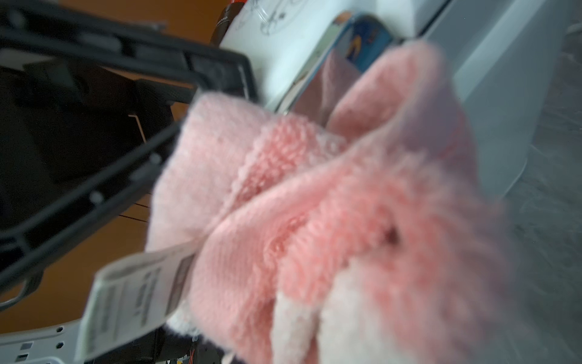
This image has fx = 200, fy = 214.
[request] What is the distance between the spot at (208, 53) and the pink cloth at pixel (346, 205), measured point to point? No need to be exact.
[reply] Close to 55 millimetres.
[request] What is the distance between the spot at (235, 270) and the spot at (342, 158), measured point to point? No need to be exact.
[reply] Close to 40 millimetres.
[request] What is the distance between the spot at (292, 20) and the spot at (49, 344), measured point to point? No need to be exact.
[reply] Close to 418 millimetres.
